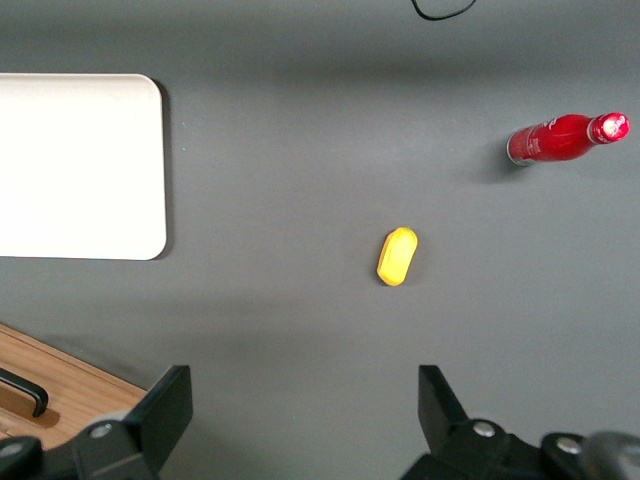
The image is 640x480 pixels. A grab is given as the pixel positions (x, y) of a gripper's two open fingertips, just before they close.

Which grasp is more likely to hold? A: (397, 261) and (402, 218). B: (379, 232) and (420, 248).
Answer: B

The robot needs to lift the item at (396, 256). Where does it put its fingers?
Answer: [[375, 247], [413, 260]]

